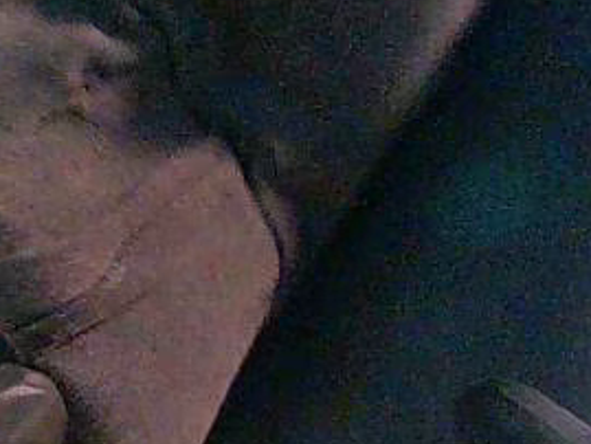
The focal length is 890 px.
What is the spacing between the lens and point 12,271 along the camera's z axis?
11.1 centimetres

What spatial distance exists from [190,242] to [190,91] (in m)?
0.023

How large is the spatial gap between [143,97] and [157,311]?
31mm

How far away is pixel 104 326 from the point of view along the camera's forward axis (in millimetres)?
115

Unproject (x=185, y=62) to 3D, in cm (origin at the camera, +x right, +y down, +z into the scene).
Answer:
(-1.6, -2.3, 13.1)

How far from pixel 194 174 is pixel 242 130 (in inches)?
0.42

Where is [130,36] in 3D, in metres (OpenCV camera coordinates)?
(-0.024, -0.026, 0.128)

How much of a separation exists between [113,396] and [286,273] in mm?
36

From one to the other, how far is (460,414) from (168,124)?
0.057m

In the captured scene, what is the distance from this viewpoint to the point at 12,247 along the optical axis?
11.2cm

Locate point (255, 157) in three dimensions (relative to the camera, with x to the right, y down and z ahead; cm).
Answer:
(-0.6, -0.9, 13.5)

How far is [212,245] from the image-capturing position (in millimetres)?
127

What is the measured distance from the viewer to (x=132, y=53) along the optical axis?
12.8cm

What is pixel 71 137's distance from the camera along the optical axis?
121mm

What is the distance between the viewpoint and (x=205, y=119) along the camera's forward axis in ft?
0.435

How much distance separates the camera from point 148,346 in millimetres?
118

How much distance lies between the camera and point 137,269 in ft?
0.393

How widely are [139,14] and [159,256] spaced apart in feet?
0.113
